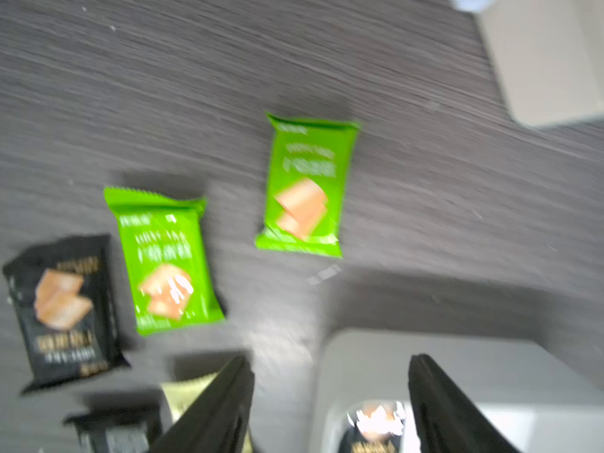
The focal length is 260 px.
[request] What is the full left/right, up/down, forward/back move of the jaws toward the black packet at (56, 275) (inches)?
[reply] 5.7 to the left; 0.0 up; 2.1 forward
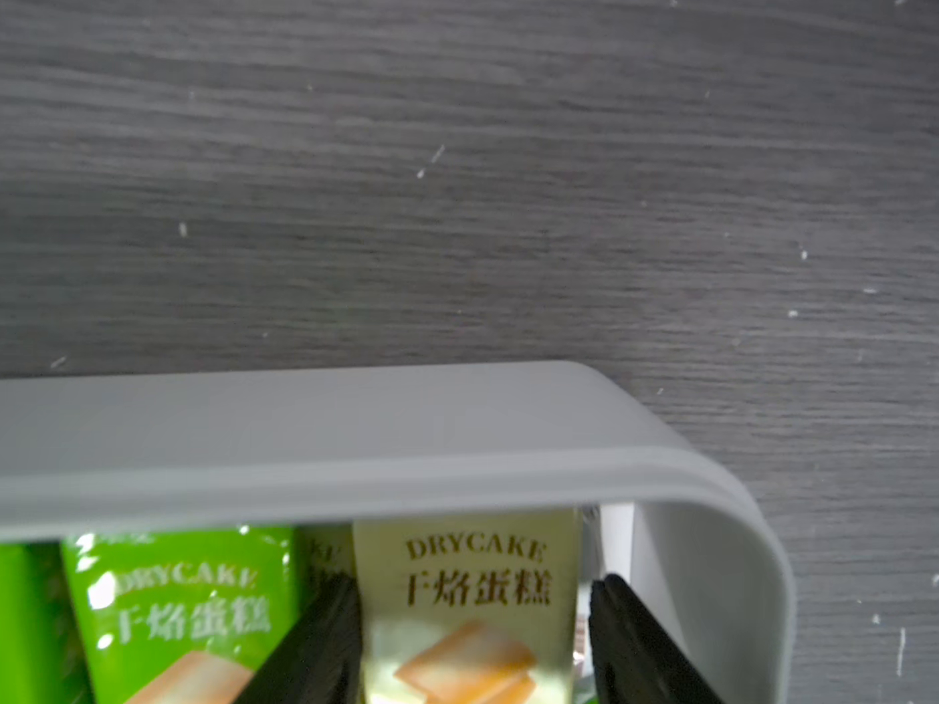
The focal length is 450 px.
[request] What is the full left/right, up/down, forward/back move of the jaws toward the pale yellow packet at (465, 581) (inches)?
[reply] 0.2 to the left; 0.6 up; 0.3 back
